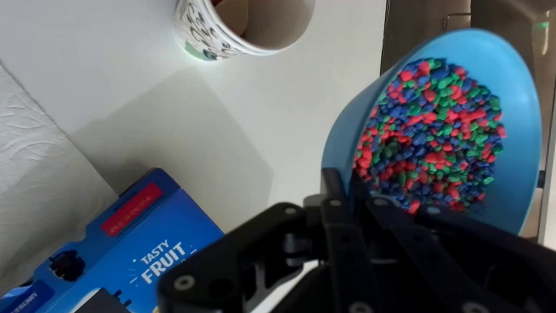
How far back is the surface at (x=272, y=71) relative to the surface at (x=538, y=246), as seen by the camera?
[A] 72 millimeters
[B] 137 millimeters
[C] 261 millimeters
C
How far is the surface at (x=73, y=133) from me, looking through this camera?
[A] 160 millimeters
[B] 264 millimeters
B
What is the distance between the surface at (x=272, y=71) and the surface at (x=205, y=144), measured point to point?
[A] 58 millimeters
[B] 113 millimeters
B
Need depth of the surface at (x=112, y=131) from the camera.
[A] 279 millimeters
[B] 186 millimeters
A
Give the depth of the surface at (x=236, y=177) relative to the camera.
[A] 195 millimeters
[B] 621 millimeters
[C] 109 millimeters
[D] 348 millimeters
D
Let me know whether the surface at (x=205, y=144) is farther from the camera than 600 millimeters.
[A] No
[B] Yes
A
